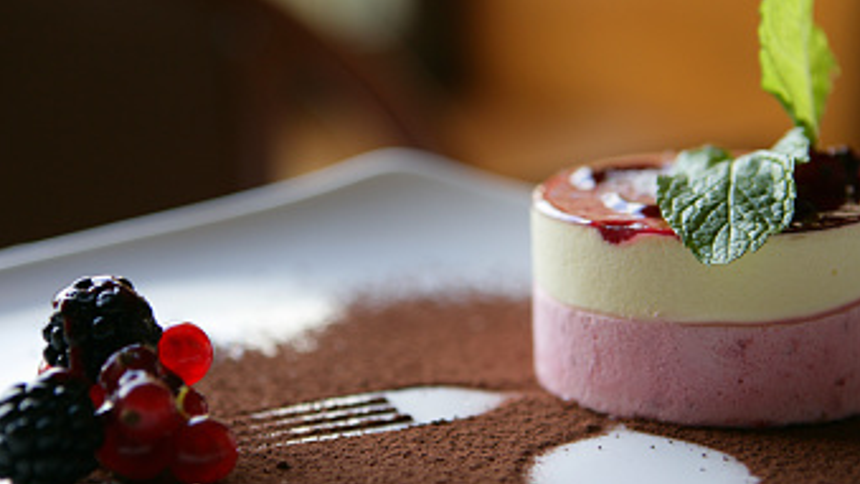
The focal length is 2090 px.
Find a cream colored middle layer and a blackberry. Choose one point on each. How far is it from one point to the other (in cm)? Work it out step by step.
Cream colored middle layer: pixel (719, 287), depth ~ 39.5 cm
Blackberry: pixel (44, 434), depth ~ 35.3 cm
Difference in the image plane ~ 12.2 cm
Depth difference = 39.5 - 35.3 = 4.2 cm
Total distance = sqrt(difference in the image plane**2 + depth difference**2) = sqrt(12.2**2 + 4.2**2) = 12.9 cm
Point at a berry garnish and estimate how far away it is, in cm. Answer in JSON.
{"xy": [110, 399], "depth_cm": 36.3}
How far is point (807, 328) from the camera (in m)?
0.40
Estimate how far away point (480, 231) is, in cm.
53.1
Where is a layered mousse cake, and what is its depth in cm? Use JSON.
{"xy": [734, 254], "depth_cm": 38.2}
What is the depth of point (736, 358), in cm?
39.6
